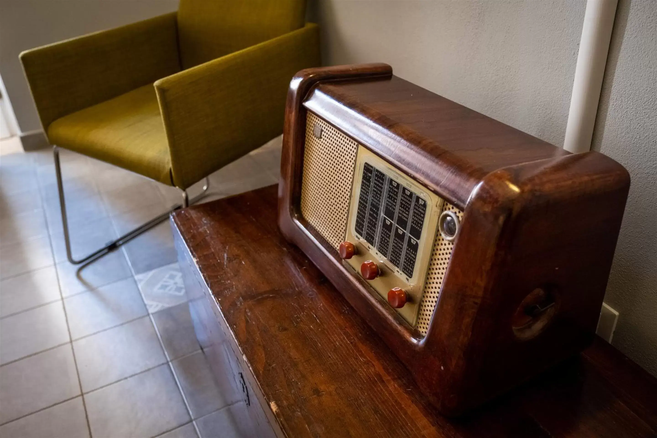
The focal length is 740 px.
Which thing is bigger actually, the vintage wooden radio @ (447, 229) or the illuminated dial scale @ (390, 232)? the vintage wooden radio
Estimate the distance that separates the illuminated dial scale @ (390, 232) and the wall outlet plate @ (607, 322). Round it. 42 centimetres
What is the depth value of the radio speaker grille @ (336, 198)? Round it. 119 centimetres
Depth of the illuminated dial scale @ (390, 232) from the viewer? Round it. 108 centimetres
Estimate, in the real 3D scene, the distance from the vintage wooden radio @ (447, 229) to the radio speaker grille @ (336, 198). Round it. 26 centimetres
